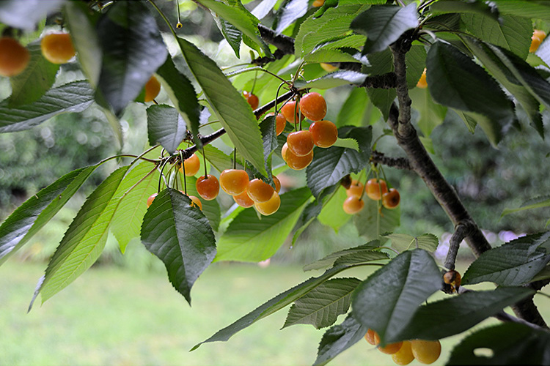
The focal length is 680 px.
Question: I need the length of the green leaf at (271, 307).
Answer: around 11.7 cm

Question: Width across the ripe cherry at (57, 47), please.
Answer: around 2.0 cm

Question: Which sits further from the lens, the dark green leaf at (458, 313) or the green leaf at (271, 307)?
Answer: the green leaf

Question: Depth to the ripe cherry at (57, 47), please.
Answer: around 36.7 cm

